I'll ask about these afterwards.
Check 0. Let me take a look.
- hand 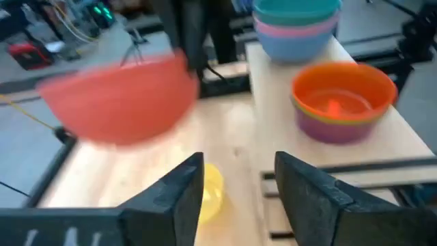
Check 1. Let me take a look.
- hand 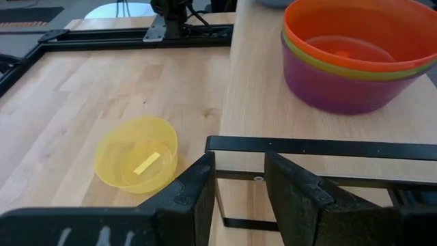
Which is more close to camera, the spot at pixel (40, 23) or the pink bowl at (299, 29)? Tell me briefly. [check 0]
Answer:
The pink bowl at (299, 29) is nearer.
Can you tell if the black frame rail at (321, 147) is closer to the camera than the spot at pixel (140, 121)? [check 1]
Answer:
Yes.
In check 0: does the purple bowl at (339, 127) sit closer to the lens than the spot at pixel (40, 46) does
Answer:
Yes.
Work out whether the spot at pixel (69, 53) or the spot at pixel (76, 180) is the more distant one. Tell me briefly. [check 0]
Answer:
The spot at pixel (69, 53) is the farther one.
